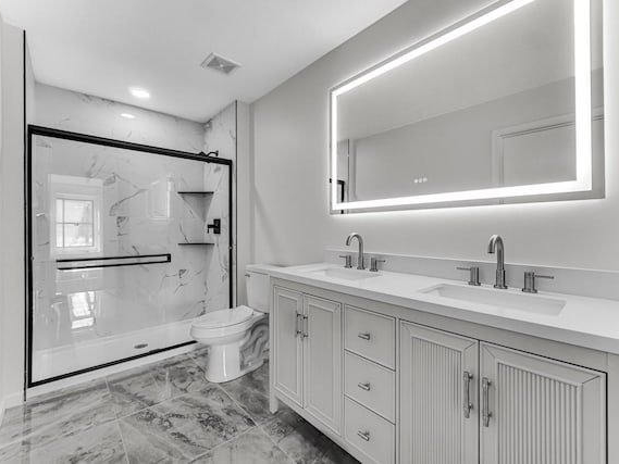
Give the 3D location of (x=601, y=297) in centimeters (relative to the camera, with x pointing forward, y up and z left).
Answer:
(105, -24, -105)

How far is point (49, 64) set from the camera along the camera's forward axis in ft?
8.03

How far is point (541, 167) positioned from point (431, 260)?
2.07ft

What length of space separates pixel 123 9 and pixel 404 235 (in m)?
2.12

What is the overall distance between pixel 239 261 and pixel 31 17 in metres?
2.21

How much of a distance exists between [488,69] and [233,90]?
2192 mm

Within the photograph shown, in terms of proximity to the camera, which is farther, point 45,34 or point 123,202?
point 123,202

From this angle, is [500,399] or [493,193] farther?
[493,193]

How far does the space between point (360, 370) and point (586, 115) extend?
4.42ft

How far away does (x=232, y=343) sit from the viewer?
2.32 metres

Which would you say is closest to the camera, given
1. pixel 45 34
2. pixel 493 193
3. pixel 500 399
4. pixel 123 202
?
pixel 500 399

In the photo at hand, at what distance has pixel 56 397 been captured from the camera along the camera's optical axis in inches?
83.2

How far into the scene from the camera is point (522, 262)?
1268 millimetres

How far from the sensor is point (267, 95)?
2887mm

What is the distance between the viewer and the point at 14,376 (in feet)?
6.75

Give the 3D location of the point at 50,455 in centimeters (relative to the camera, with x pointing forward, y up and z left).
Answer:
(156, -111, 127)

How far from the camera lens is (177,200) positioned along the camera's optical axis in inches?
129

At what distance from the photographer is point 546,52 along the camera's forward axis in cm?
121

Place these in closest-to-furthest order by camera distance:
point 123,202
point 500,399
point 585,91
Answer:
point 500,399 < point 585,91 < point 123,202

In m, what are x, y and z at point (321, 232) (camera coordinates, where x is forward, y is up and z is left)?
(2.28, 0.00, -0.10)

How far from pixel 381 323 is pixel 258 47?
2.06m

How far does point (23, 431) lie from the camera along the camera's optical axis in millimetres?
1762
